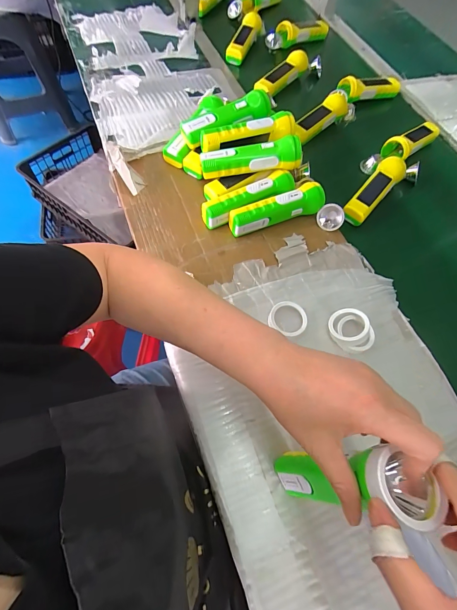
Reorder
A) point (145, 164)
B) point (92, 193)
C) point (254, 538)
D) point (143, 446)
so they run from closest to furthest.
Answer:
point (143, 446)
point (254, 538)
point (145, 164)
point (92, 193)

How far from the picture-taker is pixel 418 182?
56.6cm

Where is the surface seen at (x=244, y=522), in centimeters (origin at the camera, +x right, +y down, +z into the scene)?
(1.8, 23.4, 32.4)

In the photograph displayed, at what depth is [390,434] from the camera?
7.48 inches

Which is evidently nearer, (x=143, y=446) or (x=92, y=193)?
(x=143, y=446)

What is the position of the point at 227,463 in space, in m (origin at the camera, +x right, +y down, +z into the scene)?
(-0.001, 0.182, 0.345)

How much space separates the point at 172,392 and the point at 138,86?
0.582 meters

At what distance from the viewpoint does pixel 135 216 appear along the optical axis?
1.580 feet

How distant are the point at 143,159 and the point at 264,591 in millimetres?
618

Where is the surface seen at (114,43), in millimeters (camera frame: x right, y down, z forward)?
(-230, -524, 602)

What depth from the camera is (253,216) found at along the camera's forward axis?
1.502 ft

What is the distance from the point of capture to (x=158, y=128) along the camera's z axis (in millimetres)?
558

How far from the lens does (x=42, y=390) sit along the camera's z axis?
195 mm

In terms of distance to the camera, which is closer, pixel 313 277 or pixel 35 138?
pixel 313 277

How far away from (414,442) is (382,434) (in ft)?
0.059

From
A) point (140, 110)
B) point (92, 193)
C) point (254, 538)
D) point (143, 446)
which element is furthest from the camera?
point (92, 193)

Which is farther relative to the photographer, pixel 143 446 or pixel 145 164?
pixel 145 164

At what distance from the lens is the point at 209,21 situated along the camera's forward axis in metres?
0.713

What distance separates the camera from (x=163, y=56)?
0.622 meters

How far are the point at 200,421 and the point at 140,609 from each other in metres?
0.205

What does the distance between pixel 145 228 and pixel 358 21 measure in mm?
797

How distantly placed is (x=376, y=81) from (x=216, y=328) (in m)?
0.664

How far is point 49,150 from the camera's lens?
1086 millimetres
